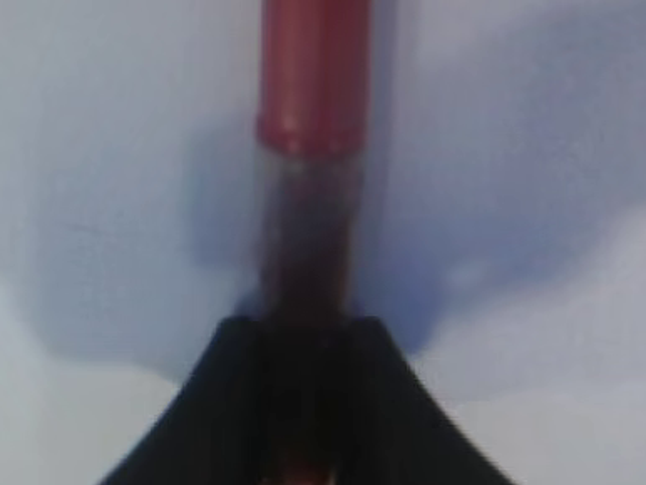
[request] Which is the more faraway one, the spot at pixel (596, 245) or the colored glue seen at (315, 5)? Format: JSON
[reply] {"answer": "spot at pixel (596, 245)"}
[request] What's the distance to the spot at pixel (462, 357) from the camera position (cm)? Format: JSON
[reply] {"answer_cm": 12.7}
[request] What's the range from the camera to the spot at pixel (211, 303) (cm)? Format: JSON
[reply] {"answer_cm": 12.1}
[request] Find the distance between the spot at pixel (424, 251) and the colored glue seen at (315, 5). (Unit: cm) Format: JSON
[reply] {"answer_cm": 4.0}
[request] Tell me the distance between the camera and the spot at pixel (578, 84). (Unit: cm) Format: JSON
[reply] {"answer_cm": 10.8}
[request] How far is the spot at pixel (345, 390) away from the spot at pixel (578, 84) (cm)? Format: JSON
[reply] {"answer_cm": 5.0}
[request] What is the true 3D distance from the spot at pixel (596, 245) to the spot at pixel (462, 357) (cm)? Format: JSON
[reply] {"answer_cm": 2.6}
